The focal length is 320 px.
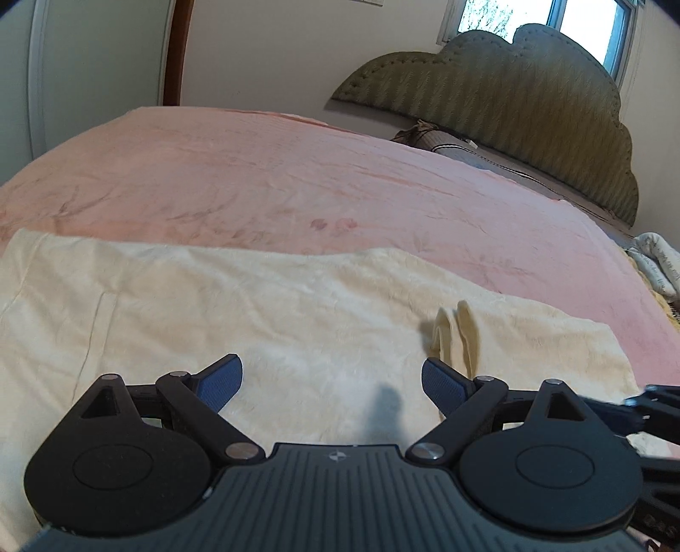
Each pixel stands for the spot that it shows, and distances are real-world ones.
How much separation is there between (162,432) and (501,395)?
94 mm

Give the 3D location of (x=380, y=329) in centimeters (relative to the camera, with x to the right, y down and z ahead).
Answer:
(3.1, 2.9, 21.3)

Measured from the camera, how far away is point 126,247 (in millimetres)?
193

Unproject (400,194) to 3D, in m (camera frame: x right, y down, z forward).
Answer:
(0.092, -0.130, 0.426)

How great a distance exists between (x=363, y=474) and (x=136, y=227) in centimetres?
27.9

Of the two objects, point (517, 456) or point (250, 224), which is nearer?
point (517, 456)

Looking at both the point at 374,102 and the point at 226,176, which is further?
the point at 374,102

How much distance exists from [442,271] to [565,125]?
1.638 m

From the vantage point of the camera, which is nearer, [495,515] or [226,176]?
[495,515]

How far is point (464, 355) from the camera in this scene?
19.8cm

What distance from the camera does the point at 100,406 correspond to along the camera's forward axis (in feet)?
0.245

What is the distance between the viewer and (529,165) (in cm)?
133.6

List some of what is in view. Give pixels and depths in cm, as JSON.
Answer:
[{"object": "padded olive headboard", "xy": [510, 94], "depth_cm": 112.2}, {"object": "pink bedspread", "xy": [298, 178], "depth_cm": 38.8}]

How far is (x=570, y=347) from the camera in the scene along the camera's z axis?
0.756 ft

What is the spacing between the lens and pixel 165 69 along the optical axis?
1.029 meters

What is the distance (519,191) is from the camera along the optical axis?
2.093 feet

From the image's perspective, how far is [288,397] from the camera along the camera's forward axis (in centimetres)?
15.7

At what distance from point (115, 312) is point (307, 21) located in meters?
1.453
